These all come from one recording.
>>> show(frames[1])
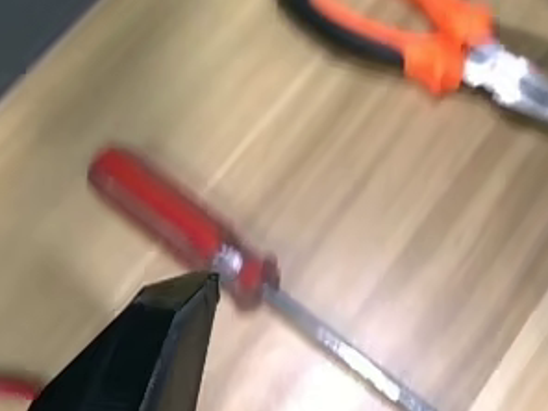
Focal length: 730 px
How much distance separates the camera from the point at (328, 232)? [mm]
300 millimetres
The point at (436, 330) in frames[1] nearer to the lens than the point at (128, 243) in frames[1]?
Yes
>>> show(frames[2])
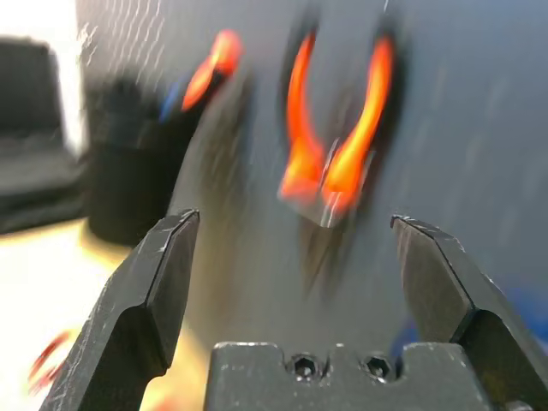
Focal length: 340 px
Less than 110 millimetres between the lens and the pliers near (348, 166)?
No
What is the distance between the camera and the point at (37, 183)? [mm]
848 millimetres
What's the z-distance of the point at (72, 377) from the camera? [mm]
63 millimetres
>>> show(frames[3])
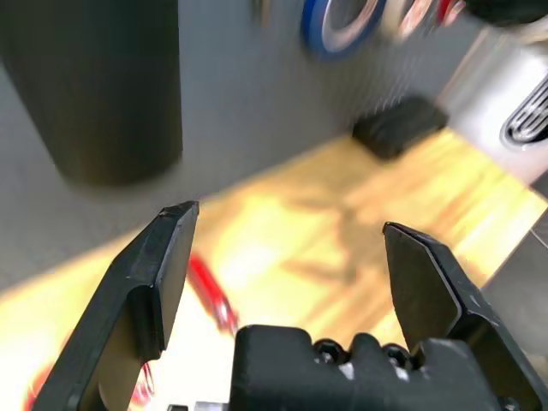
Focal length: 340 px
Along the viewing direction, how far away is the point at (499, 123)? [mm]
875 millimetres
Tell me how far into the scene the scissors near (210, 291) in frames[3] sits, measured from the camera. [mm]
351 millimetres
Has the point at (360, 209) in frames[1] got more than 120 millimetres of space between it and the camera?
Yes
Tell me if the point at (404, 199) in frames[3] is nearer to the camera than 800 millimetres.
Yes
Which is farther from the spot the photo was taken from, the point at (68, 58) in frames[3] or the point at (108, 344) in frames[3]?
The point at (68, 58) in frames[3]
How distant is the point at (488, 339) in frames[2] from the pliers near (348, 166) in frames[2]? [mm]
119 millimetres
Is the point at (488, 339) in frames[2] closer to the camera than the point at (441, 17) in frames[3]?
Yes
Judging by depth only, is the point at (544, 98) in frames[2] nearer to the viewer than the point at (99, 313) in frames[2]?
No
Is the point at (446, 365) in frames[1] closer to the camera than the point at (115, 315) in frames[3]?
No
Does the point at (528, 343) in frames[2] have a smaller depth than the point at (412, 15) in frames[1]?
Yes
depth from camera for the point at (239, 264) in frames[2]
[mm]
332 millimetres
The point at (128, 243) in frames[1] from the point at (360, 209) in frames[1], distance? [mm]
98 millimetres
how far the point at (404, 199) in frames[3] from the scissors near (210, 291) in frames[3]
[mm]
282 millimetres
